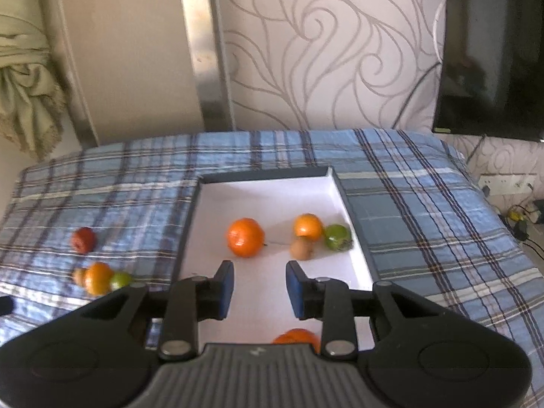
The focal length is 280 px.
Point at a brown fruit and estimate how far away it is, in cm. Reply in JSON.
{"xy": [301, 248], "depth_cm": 26.3}
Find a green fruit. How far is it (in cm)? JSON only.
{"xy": [339, 240], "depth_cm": 26.9}
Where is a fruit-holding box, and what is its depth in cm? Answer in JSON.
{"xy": [272, 197], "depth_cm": 35.4}
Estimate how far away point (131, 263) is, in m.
0.296
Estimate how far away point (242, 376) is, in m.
0.047
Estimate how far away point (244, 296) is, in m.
0.251
